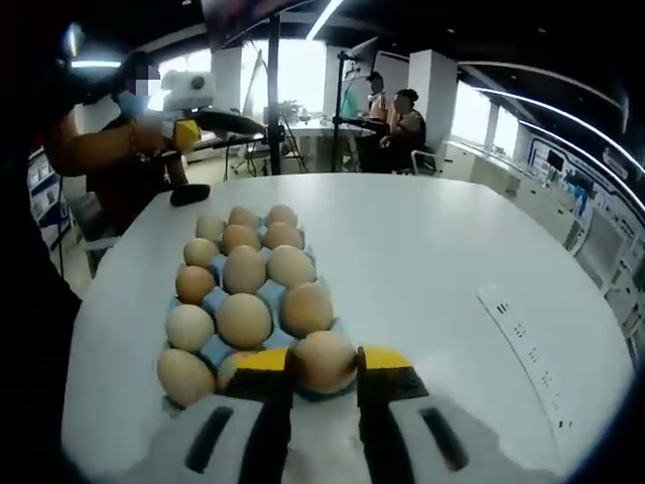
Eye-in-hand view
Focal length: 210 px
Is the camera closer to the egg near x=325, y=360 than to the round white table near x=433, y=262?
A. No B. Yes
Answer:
B
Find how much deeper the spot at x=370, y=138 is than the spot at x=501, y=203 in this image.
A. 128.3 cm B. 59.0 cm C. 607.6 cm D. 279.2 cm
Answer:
A
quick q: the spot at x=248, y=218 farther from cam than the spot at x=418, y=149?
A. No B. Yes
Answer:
A
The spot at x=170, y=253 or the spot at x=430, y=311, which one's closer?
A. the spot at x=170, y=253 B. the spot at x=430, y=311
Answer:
B
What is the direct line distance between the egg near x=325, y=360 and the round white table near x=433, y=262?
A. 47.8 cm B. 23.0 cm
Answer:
B
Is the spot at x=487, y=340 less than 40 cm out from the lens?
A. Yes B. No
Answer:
A
